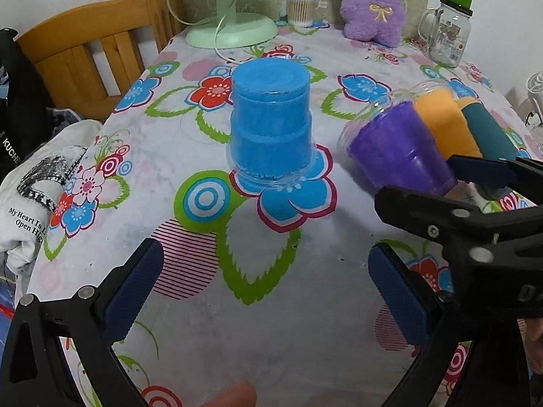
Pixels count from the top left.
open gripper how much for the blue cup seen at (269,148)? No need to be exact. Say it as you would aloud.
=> six centimetres
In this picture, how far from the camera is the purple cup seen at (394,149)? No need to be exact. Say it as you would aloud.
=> fifteen centimetres
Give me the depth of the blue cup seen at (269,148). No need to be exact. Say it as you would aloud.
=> seventeen centimetres
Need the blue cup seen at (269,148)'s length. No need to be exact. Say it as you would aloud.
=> nine centimetres
